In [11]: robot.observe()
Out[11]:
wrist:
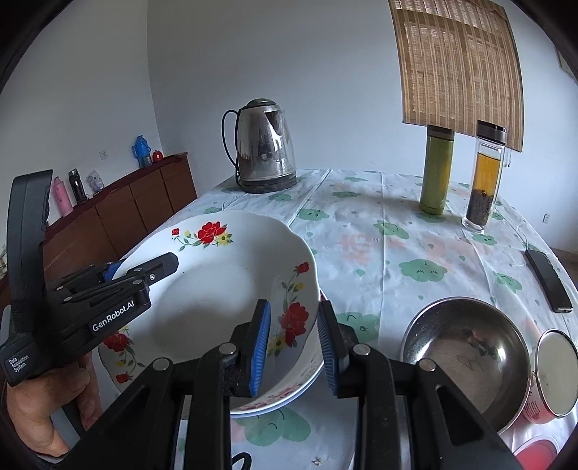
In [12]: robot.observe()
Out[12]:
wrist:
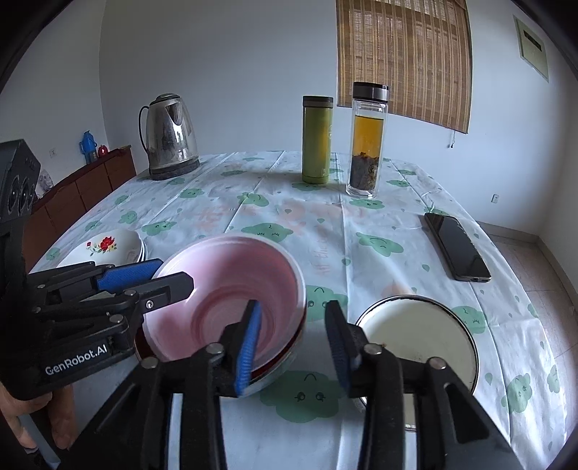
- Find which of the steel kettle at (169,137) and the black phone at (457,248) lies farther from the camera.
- The steel kettle
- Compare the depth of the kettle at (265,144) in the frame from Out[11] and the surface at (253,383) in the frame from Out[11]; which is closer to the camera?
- The surface at (253,383) in the frame from Out[11]
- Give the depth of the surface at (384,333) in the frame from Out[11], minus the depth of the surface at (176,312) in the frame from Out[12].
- 4.5 cm
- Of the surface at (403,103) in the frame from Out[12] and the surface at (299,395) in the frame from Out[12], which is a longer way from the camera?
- The surface at (403,103) in the frame from Out[12]
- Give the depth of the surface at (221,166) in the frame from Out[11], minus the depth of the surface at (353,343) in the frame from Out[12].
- 198.5 cm
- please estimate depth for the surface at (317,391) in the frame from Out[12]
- 14.4 cm
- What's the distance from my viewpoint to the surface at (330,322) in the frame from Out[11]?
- 9.5 cm
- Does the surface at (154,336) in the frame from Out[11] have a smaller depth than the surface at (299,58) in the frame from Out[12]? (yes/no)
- Yes
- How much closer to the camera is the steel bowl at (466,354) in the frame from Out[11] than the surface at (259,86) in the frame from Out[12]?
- 123.0 cm
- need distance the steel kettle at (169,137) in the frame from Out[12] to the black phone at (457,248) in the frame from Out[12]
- 69.4 cm
